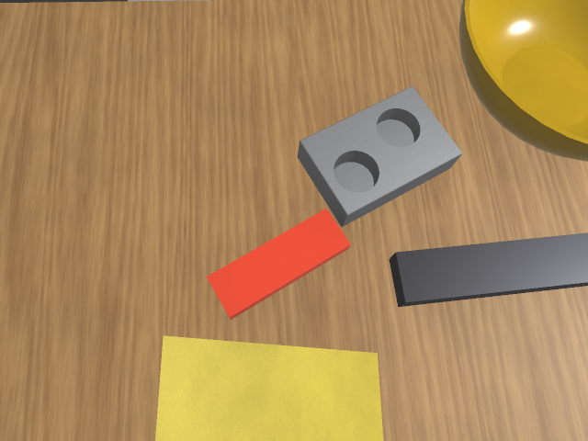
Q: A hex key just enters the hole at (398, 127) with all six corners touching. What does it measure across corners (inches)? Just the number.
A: 1.2
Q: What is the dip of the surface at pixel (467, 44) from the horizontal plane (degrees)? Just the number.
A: 81
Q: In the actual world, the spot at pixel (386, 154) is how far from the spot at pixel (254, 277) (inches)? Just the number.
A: 4.7
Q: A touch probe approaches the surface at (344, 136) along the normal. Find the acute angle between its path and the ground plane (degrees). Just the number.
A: 90
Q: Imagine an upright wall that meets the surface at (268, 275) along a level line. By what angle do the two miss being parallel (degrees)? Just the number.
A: 90
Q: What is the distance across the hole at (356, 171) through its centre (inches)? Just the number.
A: 1.2
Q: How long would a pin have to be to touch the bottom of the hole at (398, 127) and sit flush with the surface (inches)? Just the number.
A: 0.6
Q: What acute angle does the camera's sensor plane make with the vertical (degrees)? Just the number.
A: 70
